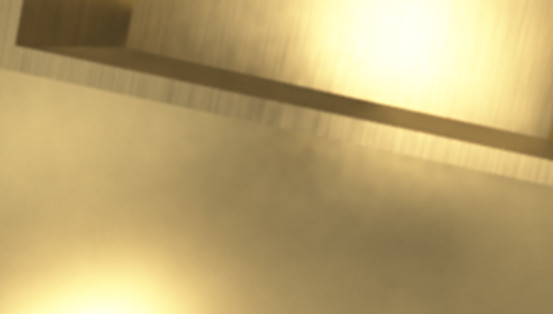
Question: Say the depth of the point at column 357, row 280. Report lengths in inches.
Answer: About 9.9 in.

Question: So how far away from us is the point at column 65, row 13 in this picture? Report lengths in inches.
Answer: About 7.3 in.

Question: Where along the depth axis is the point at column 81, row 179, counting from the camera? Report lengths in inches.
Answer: About 10.0 in.

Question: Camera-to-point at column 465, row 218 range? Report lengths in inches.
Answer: About 9.5 in.

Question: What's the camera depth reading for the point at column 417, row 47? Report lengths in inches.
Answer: About 9.0 in.

